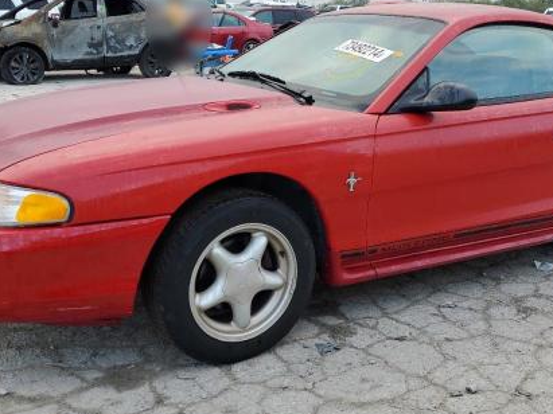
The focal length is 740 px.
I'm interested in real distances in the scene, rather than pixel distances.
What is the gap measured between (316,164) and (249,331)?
721 mm

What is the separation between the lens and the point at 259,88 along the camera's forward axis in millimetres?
3543

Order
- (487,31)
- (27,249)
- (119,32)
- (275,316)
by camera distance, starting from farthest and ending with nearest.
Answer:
1. (119,32)
2. (487,31)
3. (275,316)
4. (27,249)

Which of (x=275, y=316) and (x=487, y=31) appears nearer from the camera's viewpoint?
(x=275, y=316)

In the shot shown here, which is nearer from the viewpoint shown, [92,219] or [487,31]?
[92,219]

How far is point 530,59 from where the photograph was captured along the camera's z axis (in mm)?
3776

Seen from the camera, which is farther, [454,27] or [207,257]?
[454,27]

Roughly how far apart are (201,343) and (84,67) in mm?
10400

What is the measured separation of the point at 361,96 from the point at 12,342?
180 cm

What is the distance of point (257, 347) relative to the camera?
3012 mm

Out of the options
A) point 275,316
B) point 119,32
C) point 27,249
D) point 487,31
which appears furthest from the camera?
point 119,32

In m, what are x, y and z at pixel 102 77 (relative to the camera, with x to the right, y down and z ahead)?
(-3.20, -2.40, 13.77)

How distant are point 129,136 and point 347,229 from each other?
98 cm

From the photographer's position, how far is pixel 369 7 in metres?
4.07

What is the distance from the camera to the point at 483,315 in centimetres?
349

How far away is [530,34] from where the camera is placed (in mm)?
3846

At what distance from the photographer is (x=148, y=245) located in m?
2.68

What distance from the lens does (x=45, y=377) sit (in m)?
2.84

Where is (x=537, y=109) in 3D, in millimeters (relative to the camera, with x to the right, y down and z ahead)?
(1280, -478, 3609)

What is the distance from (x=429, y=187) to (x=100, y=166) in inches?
58.1

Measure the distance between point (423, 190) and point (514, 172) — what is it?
0.57 m

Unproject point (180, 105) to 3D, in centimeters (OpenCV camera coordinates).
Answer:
(-41, -43, 318)

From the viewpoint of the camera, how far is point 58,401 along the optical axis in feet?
8.80
